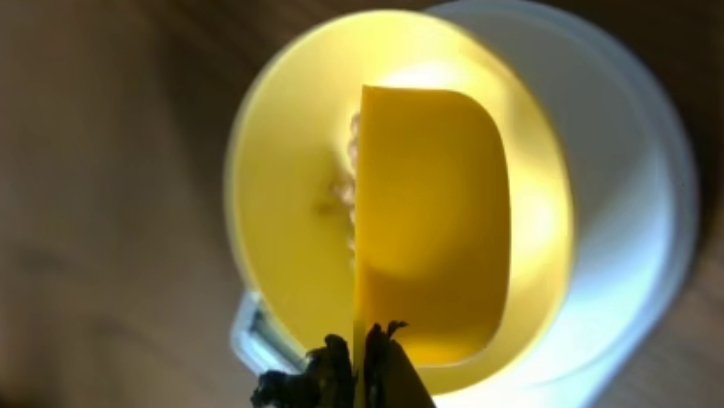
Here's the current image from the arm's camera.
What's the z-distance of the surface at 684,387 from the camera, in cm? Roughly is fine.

roughly 22 cm

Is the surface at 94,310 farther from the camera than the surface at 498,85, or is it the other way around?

the surface at 94,310

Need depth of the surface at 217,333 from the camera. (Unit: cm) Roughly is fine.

roughly 34 cm

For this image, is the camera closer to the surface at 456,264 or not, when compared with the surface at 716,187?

yes

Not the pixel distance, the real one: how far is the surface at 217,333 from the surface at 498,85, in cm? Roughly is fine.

roughly 25 cm

